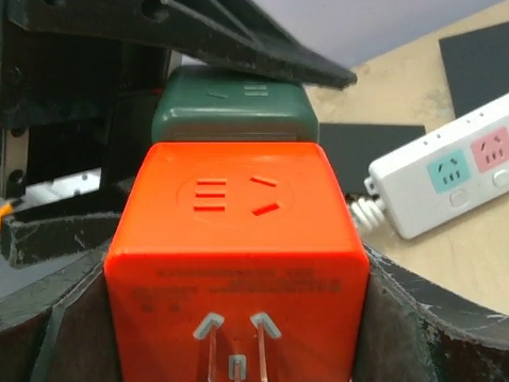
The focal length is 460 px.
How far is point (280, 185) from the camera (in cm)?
12.4
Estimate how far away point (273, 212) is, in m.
0.112
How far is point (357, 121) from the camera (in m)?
0.583
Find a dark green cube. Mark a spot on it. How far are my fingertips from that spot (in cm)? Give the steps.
Where the fingertips would meet: at (237, 243), depth ≈ 14.8 cm
Dark green cube: at (220, 104), depth ≈ 15.5 cm
Forward = object depth − fingertip depth = 15.5 − 14.8 = 0.7 cm
Right of the fingertips ≈ -0.6 cm
Down from the fingertips ≈ -4.5 cm
Distance = √(forward² + right² + down²) = √(0.7² + (-0.6)² + (-4.5)²) = 4.6 cm
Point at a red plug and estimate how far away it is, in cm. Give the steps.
Position in the image: (236, 266)
Edge pixels: (105, 276), (366, 276)
Apparent size = 366 − 105 = 261 px
Physical size ≈ 5.3 cm
Depth = focal length × physical size ÷ apparent size = 460 × 5.3 ÷ 261 = 9.3 cm
